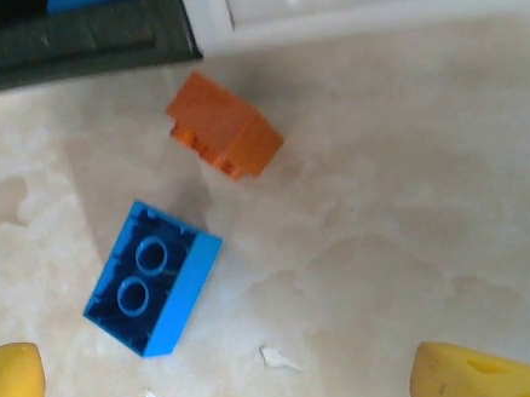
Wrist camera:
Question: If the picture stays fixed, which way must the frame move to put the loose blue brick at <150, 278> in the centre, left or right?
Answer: Left.

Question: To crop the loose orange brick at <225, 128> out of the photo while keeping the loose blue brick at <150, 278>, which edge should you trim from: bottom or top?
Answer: Top.

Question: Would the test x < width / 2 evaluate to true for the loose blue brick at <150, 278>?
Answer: Yes.

